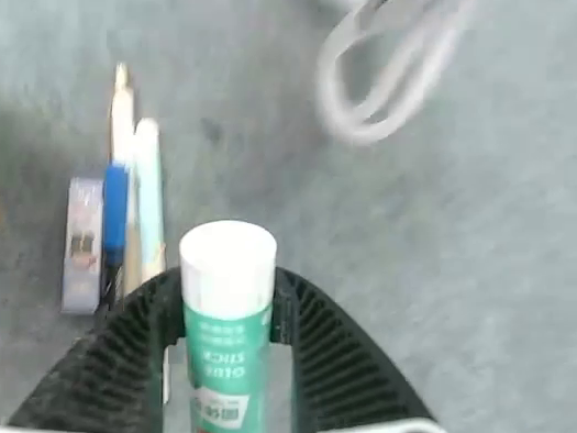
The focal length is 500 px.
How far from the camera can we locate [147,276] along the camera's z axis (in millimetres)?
245

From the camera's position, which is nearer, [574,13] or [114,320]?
[114,320]

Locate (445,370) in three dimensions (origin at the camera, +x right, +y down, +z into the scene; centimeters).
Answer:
(9.4, 9.3, 30.7)

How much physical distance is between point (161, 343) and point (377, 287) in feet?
0.674

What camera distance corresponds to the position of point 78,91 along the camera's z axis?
0.253 m

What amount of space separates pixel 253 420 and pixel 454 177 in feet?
0.768

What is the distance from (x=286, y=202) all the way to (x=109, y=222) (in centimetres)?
9.7

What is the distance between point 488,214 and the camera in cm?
32.5

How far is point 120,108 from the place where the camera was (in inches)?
10.14

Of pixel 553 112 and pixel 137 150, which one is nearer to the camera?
pixel 137 150

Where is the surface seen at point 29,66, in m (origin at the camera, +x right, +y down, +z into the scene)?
(-0.131, -0.076, 0.246)

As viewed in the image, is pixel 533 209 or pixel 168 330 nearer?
pixel 168 330

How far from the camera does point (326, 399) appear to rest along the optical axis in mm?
90

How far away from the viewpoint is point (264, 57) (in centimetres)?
28.6

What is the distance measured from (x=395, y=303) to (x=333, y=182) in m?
0.080

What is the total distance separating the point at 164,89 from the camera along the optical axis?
26.7cm

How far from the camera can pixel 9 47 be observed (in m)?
0.244

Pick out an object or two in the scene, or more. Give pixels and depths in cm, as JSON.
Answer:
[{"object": "blue pen", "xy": [117, 218], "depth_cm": 24.4}, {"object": "small purple eraser", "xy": [84, 245], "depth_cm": 24.1}, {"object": "green-and-white glue stick", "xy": [226, 344], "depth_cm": 11.6}, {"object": "pale pen", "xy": [146, 195], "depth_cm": 25.6}]
